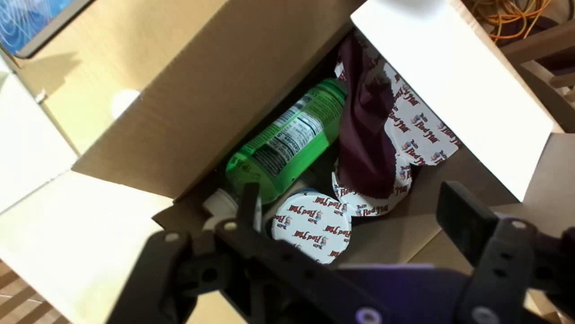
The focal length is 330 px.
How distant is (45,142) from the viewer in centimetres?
46.5

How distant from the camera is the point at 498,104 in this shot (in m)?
0.278

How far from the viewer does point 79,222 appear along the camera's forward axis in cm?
49.1

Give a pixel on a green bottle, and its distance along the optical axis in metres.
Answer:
(287, 140), 0.335 metres

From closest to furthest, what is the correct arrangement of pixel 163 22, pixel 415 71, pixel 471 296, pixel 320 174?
1. pixel 471 296
2. pixel 415 71
3. pixel 320 174
4. pixel 163 22

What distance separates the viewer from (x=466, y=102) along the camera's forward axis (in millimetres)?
265

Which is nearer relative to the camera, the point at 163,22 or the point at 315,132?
the point at 315,132

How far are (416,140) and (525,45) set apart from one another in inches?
18.34

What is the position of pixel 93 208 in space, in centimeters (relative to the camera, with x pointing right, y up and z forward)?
(-29.0, -6.7, 48.8)

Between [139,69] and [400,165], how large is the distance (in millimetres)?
375

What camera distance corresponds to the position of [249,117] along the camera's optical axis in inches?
11.87

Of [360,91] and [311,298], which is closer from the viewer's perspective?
[311,298]

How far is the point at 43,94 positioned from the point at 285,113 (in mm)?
357

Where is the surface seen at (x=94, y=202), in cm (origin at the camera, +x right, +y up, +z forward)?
(-28.8, -5.9, 48.7)

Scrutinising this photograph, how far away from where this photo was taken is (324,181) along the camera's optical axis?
0.421 meters

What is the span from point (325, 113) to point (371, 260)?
0.554ft

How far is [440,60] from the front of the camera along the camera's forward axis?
0.265 metres

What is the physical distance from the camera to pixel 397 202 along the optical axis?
0.404 metres

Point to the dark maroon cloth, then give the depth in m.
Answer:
(365, 144), 0.363 m
